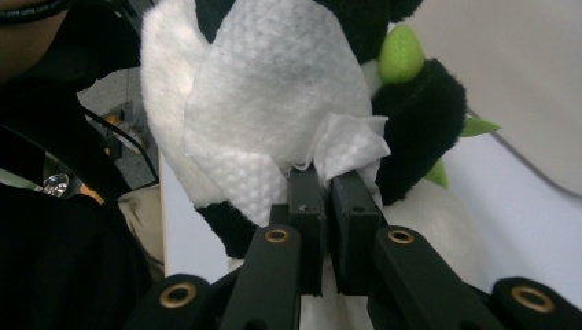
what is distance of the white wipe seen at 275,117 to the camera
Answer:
95 mm
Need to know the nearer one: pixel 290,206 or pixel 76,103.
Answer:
Pixel 290,206
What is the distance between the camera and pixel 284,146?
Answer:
101 mm
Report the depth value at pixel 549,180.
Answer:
224 mm
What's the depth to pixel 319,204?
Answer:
79 mm
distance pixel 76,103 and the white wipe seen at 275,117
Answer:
452 mm
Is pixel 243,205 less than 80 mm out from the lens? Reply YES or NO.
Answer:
NO
